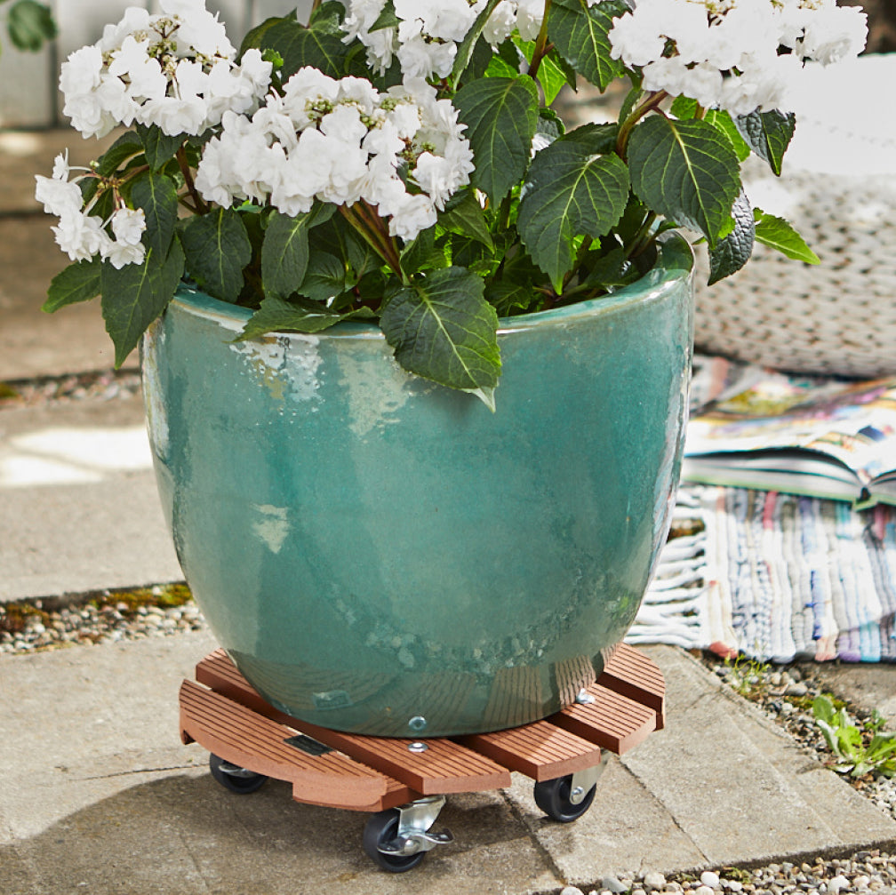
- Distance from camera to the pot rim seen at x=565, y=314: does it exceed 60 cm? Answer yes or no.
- Yes.
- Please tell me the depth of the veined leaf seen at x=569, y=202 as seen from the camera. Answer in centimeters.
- 140.8 cm.
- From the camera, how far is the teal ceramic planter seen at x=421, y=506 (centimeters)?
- 144.0 cm.
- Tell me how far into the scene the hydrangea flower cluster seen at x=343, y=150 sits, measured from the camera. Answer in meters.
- 1.337 m.
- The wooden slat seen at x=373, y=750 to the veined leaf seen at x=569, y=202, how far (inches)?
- 17.3 in.
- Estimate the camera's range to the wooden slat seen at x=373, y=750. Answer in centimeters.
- 154.2 cm.
